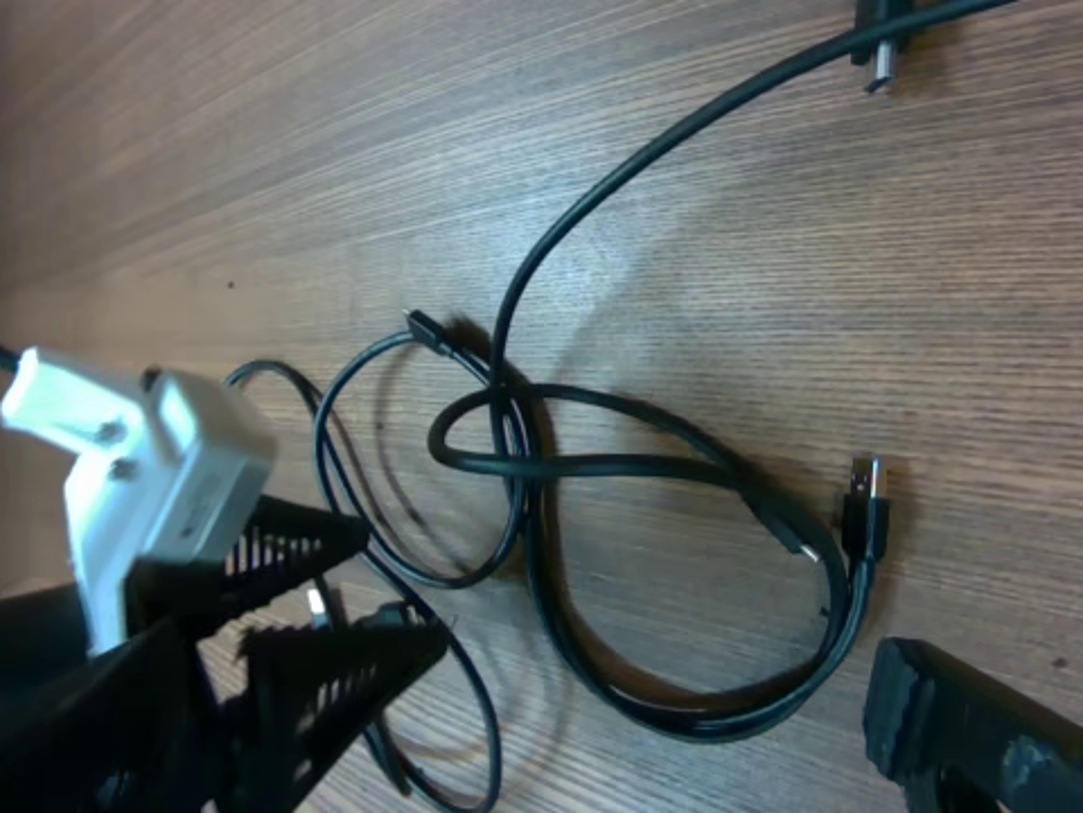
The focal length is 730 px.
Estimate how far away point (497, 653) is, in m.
0.336
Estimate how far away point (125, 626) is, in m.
0.193
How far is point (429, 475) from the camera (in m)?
0.356
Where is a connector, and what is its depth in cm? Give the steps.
Location: (867, 504)
Endpoints: (866, 459), (866, 558)
Apparent size = 558 − 459 = 99 px
True size ≈ 3.1 cm
Depth = focal length × true size / apparent size = 730 × 3.1 / 99 = 22.9 cm
